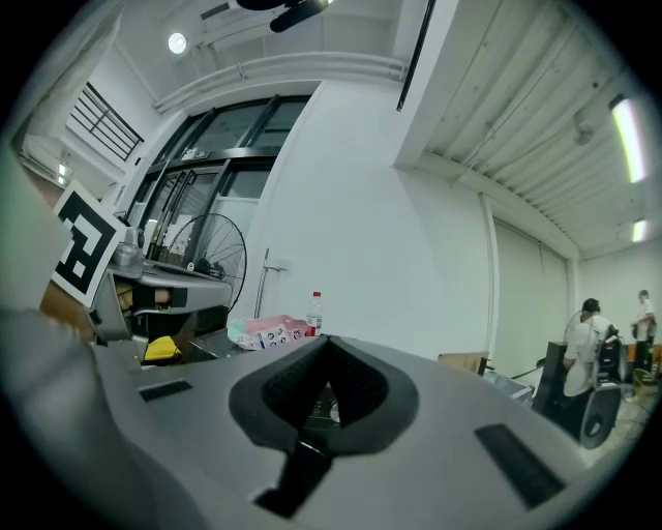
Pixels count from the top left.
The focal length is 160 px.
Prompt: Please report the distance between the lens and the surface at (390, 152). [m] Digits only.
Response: 1.362

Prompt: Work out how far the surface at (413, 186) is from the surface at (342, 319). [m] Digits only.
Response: 1.321

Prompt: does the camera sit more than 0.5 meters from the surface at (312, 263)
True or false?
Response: True

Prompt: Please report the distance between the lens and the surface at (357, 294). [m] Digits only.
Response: 1.101

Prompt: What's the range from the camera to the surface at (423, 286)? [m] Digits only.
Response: 1.107

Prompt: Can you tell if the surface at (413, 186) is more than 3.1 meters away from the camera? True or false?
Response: False

